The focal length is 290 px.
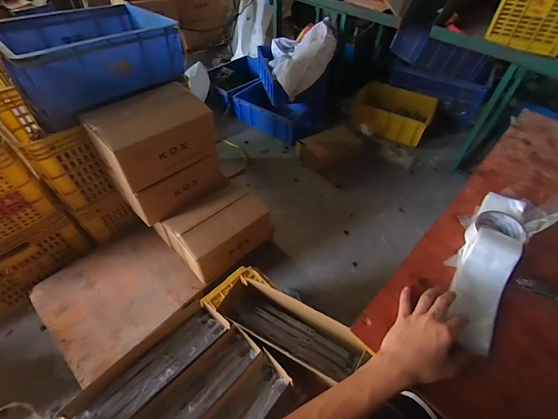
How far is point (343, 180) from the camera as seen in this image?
1.651m

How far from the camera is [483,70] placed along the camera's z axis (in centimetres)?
183.5

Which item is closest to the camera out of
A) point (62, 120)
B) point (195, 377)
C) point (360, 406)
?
point (360, 406)

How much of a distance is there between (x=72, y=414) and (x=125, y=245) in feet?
2.462

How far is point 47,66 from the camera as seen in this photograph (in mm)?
752

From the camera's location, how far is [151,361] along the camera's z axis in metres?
0.633

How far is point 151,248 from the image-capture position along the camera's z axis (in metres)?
1.200

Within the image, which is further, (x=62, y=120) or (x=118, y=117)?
(x=118, y=117)

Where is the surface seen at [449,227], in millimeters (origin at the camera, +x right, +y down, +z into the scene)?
(346, 36, 596)

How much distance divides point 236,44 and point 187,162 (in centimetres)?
169.9

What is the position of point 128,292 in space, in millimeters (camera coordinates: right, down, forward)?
(-549, 304, 1071)

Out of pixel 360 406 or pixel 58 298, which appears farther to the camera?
pixel 58 298

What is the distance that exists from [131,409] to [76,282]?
0.717 m

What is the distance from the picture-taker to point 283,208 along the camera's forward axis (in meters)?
1.492

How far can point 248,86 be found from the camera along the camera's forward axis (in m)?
1.949

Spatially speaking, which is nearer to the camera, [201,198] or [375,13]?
[201,198]

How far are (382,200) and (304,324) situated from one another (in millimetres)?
1062

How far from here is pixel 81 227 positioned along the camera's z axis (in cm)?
114.2

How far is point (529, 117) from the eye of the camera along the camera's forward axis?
81.5 centimetres

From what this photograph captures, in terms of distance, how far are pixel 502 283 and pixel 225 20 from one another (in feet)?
7.868

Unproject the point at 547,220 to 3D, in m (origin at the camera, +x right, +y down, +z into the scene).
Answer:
(0.509, 0.021, 0.556)

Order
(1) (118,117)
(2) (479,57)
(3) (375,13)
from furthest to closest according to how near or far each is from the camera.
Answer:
(2) (479,57)
(3) (375,13)
(1) (118,117)

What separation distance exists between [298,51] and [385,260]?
1.279 m
